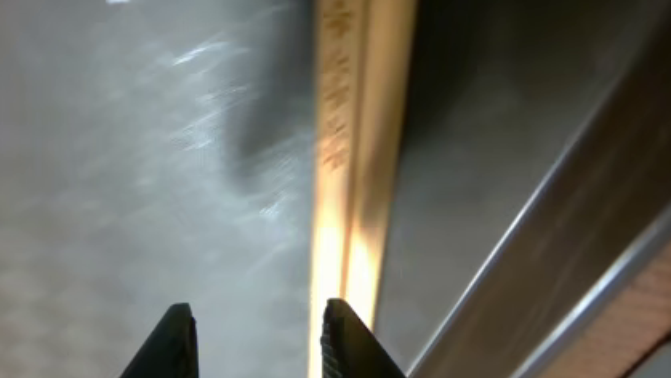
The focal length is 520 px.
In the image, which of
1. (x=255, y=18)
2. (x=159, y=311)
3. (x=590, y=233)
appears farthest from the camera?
(x=159, y=311)

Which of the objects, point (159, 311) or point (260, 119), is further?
point (159, 311)

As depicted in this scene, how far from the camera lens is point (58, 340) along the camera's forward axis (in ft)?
0.492

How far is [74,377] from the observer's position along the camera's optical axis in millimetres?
162

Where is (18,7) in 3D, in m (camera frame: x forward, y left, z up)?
(0.086, 0.057, 0.033)

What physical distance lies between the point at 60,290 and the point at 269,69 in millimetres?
91

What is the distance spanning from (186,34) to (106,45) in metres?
0.016

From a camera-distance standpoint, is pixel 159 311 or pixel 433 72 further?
pixel 159 311

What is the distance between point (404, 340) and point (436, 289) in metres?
0.021

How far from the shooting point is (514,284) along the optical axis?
124mm

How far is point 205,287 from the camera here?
0.131 m

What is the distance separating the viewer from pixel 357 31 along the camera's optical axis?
8.6cm

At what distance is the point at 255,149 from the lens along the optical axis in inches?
4.08

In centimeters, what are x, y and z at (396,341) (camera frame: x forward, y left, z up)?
(13.9, -1.5, -3.9)

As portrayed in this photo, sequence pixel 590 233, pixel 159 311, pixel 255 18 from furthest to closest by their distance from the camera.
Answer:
pixel 159 311, pixel 590 233, pixel 255 18

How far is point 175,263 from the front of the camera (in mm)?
126

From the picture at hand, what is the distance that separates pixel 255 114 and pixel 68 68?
0.123 ft

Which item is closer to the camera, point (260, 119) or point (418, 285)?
point (260, 119)

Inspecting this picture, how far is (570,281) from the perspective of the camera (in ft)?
0.404

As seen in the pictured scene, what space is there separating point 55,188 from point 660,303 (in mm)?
140

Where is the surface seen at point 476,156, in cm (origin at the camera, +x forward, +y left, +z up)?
(10.3, -2.6, 0.6)

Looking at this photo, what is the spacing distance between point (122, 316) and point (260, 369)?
42mm

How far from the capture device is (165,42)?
89mm
